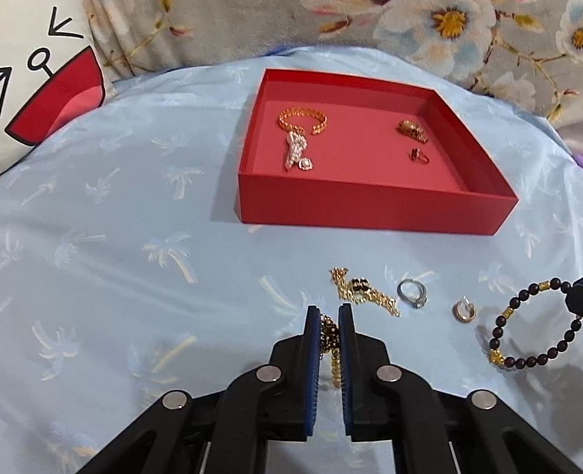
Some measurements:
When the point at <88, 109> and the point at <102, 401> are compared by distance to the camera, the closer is the point at <102, 401>.
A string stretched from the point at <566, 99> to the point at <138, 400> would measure 837mm.
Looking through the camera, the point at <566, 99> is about 421mm away.
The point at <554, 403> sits 132mm from the camera.
